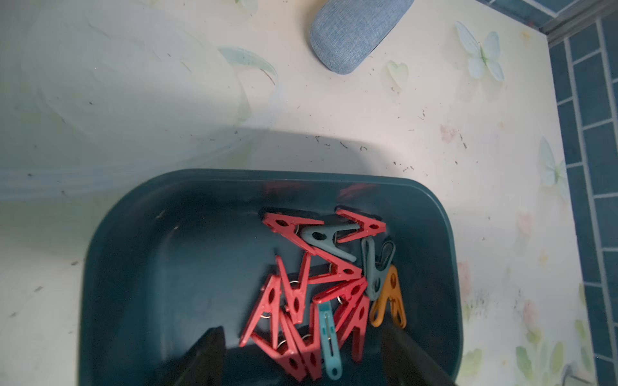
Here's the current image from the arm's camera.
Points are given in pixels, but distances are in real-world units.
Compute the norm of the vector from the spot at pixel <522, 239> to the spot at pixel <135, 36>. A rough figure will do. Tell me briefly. I get 530 mm.
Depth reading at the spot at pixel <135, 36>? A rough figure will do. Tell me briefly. The camera is 173 mm from the spot at pixel <135, 36>.
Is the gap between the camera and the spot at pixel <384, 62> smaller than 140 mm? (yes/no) No
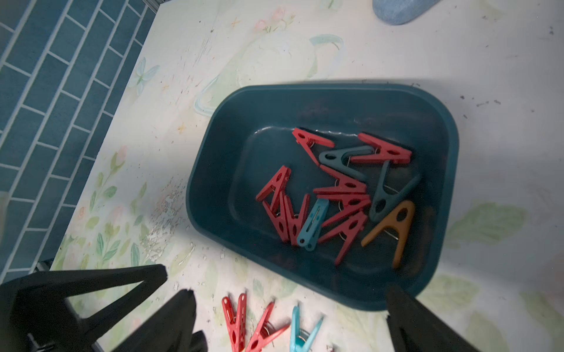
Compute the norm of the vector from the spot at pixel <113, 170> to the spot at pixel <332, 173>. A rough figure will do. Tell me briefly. I get 505 mm.
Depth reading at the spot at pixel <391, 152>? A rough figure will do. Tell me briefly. The camera is 207 mm from the spot at pixel <391, 152>.
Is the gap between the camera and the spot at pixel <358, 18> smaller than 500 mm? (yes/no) Yes
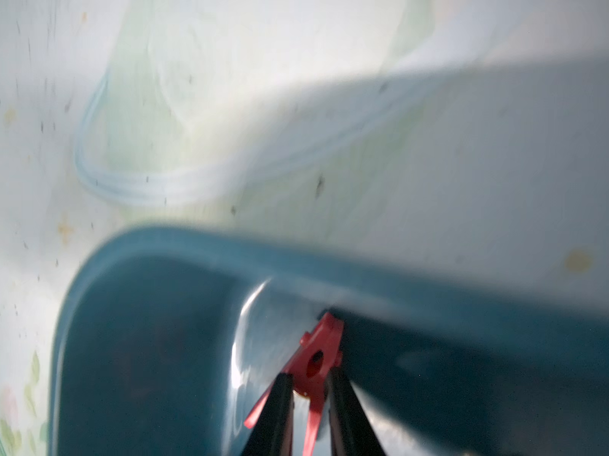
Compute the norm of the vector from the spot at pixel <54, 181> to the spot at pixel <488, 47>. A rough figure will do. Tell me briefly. I get 294 mm.
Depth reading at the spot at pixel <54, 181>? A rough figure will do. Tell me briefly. The camera is 211 mm from the spot at pixel <54, 181>.
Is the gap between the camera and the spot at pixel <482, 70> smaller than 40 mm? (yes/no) No
